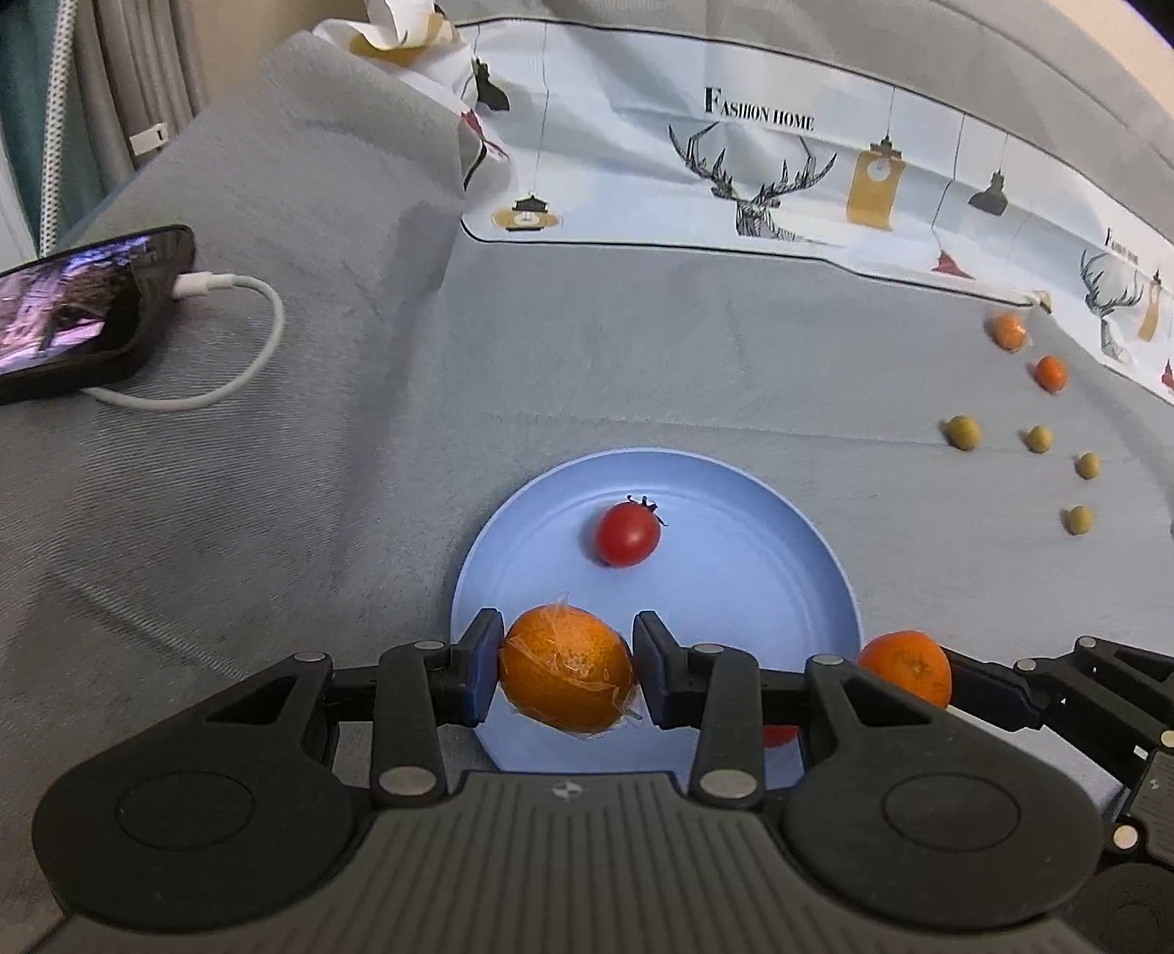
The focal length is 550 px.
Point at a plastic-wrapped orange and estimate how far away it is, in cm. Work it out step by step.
Location: (565, 678)
Opposite edges: (504, 639), (632, 699)
Apparent size = sqrt((632 - 504)^2 + (699 - 639)^2) = 141 px
True size: about 3.4 cm
Depth = focal length * true size / apparent size = 550 * 3.4 / 141 = 13.3 cm
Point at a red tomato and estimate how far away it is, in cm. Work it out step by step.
Location: (626, 533)
Opposite edges: (594, 553), (658, 515)
Apparent size = sqrt((658 - 594)^2 + (553 - 515)^2) = 74 px
True size: about 3.7 cm
Depth = focal length * true size / apparent size = 550 * 3.7 / 74 = 27.5 cm
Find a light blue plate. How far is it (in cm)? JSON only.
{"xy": [734, 587], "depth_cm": 27.3}
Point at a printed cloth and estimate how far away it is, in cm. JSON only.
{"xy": [734, 169], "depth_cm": 49.6}
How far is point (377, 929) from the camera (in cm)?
3.6
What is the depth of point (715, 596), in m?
0.270
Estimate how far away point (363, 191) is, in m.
0.260
